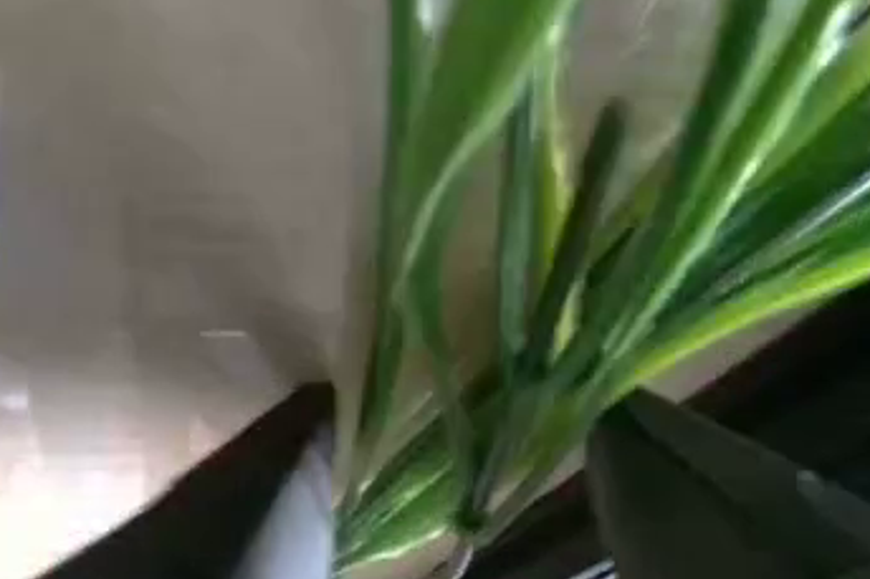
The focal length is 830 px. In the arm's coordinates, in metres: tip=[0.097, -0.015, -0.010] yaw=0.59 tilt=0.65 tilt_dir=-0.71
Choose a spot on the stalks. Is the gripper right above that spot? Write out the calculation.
Stalks: pixel (453, 494)
Going straight down, the gripper lands at: (468, 410)
Offset right in the picture ≈ -0.004 m
Offset up in the picture ≈ -0.006 m
Picture right, in the arm's axes = (cos(yaw), sin(yaw)) = (cos(0.59), sin(0.59)) = (0.831, 0.556)
Picture up, in the arm's axes = (-sin(yaw), cos(yaw)) = (-0.556, 0.831)
Move = offset right × picture right + offset up × picture up = -0.004 × (0.831, 0.556) + (-0.006) × (-0.556, 0.831) = (0.000, -0.007) m
New position = tip + move = (0.097, -0.015) + (0.000, -0.007) = (0.097, -0.022) m
Length of the move = √(0.000² + (-0.007)²) = 0.007 m
Lined up (within 0.02 m)? 0.007 < 0.02, so yes
